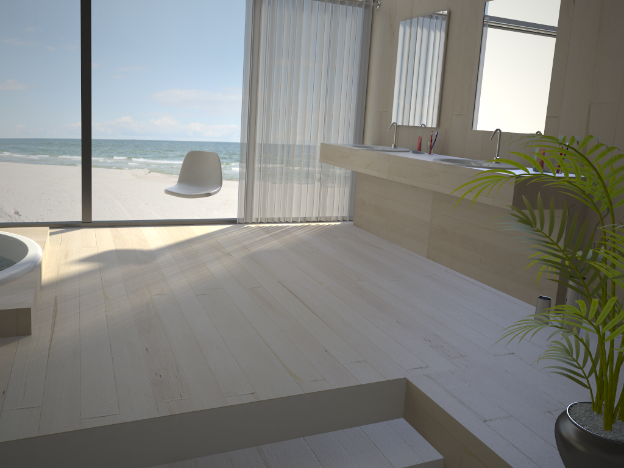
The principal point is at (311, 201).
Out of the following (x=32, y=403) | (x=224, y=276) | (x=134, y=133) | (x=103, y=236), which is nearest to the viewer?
(x=32, y=403)

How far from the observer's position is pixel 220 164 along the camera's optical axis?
14.3 feet

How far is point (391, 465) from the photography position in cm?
187

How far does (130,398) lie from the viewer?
1880 millimetres

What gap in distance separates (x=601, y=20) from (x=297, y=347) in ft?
7.60

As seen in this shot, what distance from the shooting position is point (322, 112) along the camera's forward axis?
16.2ft

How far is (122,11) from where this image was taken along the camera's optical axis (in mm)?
13576

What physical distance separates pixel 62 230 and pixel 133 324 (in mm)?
2096

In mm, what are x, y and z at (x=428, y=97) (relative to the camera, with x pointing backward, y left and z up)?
(-4232, -916, 815)

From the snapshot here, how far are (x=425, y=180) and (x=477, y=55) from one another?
3.40 feet

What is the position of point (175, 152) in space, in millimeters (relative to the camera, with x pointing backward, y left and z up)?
(-14539, 3671, 1337)

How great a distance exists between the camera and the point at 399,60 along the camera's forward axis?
15.1 feet

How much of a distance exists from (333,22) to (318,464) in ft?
12.9

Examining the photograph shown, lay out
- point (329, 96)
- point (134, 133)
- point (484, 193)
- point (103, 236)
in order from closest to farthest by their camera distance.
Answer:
point (484, 193) < point (103, 236) < point (329, 96) < point (134, 133)

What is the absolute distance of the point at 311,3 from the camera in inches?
185

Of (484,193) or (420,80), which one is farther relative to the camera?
(420,80)

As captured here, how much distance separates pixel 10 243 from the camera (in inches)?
132

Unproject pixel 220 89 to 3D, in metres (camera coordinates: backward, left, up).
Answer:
(-14.54, 2.47, 3.01)

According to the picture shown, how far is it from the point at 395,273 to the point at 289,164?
1737 millimetres

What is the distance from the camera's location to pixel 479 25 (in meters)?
3.73

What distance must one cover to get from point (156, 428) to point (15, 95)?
13.3 metres

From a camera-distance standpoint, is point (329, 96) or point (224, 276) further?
point (329, 96)

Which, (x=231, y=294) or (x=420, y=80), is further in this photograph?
(x=420, y=80)
